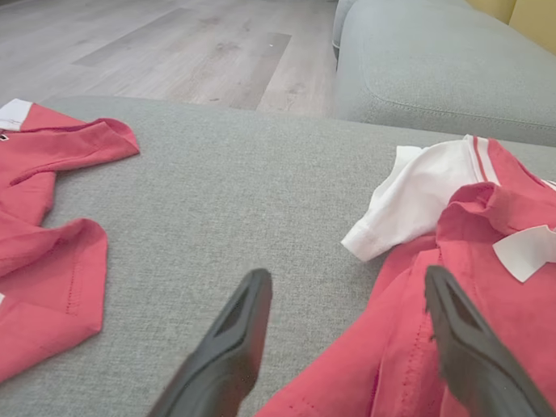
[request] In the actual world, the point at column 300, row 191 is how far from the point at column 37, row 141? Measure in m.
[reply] 0.193 metres
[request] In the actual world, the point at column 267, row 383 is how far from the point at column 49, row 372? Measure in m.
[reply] 0.096 metres
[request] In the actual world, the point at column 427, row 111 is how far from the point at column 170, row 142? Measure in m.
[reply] 0.422 metres
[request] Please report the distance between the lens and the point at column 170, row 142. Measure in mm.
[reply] 364 millimetres
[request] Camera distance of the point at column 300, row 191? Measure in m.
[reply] 0.297 metres
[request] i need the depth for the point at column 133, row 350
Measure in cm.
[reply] 19.2 centimetres
